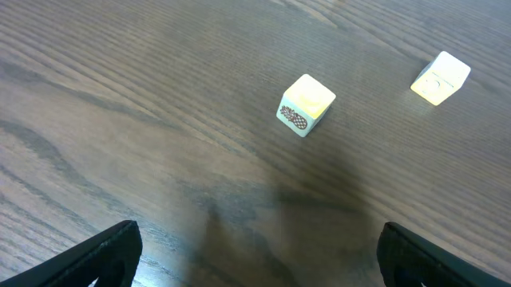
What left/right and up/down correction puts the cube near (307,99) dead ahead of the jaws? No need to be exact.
You'd go 4 centimeters to the right and 2 centimeters up.
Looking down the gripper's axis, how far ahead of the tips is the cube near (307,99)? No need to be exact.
11 centimeters ahead.
